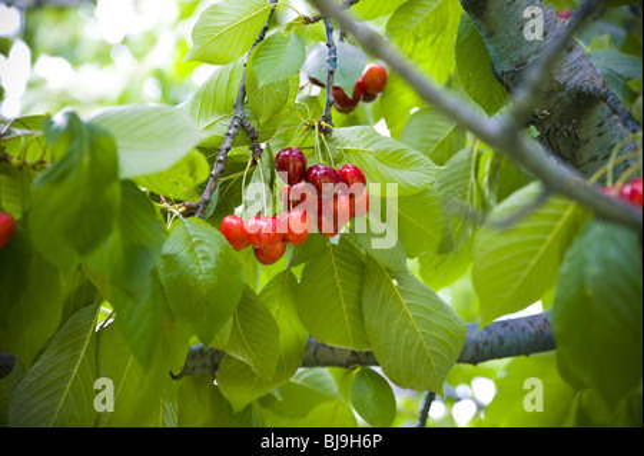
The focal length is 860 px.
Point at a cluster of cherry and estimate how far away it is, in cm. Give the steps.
Pixel: (301, 206)
Edges: (231, 245), (364, 173)
Apparent size = √((364 − 231)² + (245 − 173)²) = 151 px
True size ≈ 10.6 cm
Depth = focal length × true size / apparent size = 860 × 10.6 / 151 = 60.4 cm
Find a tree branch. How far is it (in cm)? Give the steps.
Pixel: (470, 350)
Edges: (172, 373), (550, 336)
Apparent size = √((550 − 172)² + (373 − 336)²) = 380 px
True size ≈ 33.8 cm
Depth = focal length × true size / apparent size = 860 × 33.8 / 380 = 76.5 cm
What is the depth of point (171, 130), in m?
0.489
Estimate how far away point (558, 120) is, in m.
0.615
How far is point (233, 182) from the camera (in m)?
0.676
